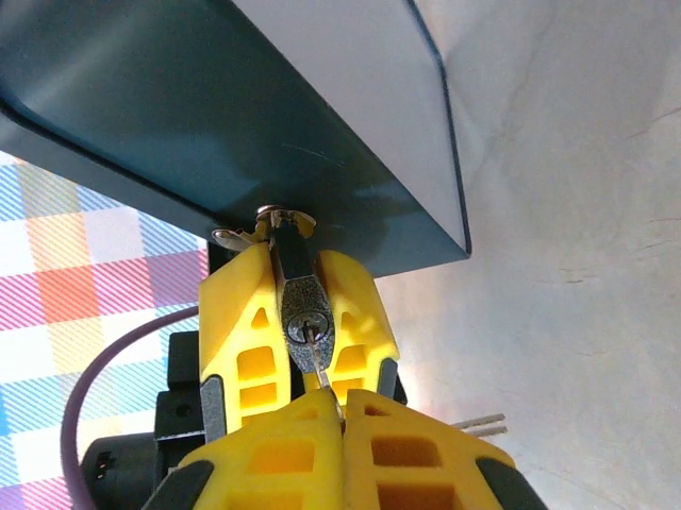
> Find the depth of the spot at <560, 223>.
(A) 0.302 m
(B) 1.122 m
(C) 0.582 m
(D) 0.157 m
(D)
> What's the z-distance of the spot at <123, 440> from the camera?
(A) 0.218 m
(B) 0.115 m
(A)
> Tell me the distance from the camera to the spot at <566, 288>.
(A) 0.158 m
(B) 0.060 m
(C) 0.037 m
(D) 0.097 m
(A)
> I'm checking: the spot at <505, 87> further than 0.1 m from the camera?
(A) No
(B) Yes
(B)
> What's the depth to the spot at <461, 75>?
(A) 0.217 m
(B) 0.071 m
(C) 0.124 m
(A)
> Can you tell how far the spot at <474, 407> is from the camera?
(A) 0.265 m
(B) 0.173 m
(A)
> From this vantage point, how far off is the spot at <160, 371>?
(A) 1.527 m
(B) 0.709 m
(B)
